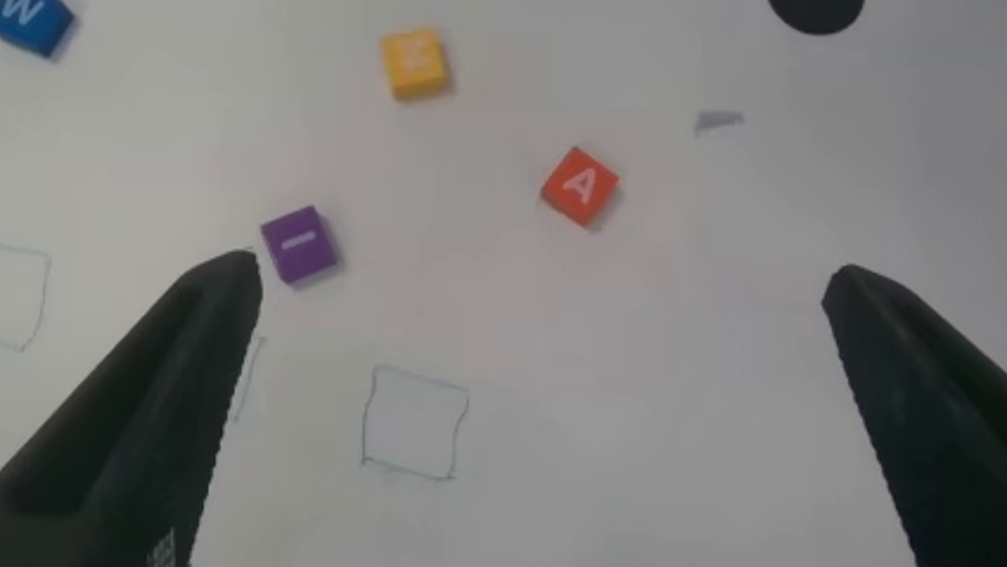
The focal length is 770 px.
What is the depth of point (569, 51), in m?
0.430
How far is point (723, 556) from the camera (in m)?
0.391
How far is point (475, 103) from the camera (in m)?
0.422
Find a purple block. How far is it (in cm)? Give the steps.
Location: (294, 236)
Opposite edges: (287, 214), (311, 274)
Apparent size = √((311 − 287)² + (274 − 214)²) = 65 px
Actual size ≈ 3.3 cm
Distance = focal length × actual size / apparent size = 770 × 3.3 / 65 = 39.1 cm
